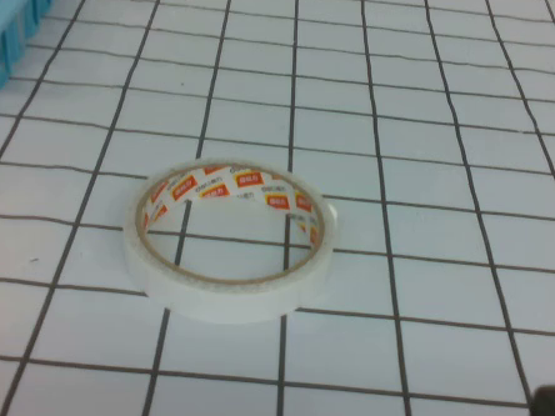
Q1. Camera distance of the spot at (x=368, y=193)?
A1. 15.0 inches.

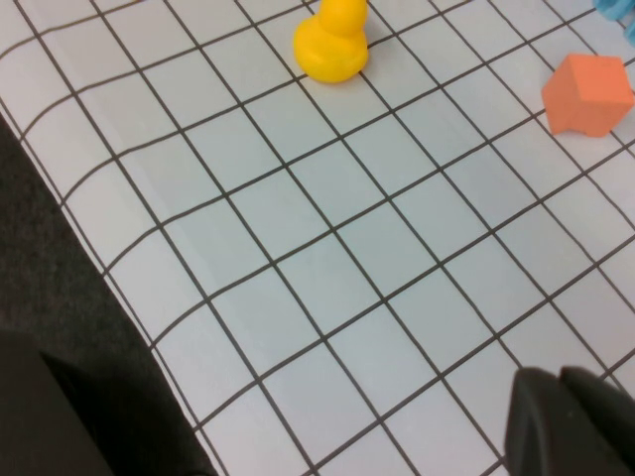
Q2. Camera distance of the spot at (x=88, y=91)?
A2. 13.6 inches.

